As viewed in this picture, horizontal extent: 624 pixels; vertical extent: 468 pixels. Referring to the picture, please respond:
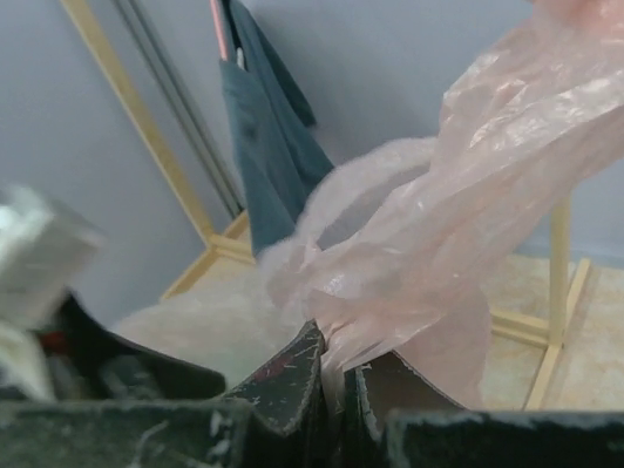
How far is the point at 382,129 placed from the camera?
742mm

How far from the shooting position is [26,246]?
175 mm

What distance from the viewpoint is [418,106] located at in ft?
2.240

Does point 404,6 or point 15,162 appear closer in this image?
point 404,6

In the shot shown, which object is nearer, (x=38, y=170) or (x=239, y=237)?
(x=38, y=170)

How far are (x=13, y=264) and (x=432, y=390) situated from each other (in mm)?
150

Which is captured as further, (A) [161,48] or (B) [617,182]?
(A) [161,48]

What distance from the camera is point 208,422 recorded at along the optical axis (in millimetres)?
34

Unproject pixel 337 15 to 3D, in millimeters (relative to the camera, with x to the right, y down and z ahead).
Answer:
(33, -282, 656)

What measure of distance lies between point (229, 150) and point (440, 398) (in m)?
0.899

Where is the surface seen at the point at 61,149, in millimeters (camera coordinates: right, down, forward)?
(-360, -122, 761)

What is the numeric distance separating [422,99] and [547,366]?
37.1cm

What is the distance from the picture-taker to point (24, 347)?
18.7cm

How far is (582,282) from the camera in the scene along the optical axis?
61.7 cm

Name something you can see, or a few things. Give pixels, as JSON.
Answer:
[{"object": "bag", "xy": [514, 176]}]

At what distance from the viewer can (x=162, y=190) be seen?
35.94 inches

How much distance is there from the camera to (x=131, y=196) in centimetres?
86.6

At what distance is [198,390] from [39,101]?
1.966 feet
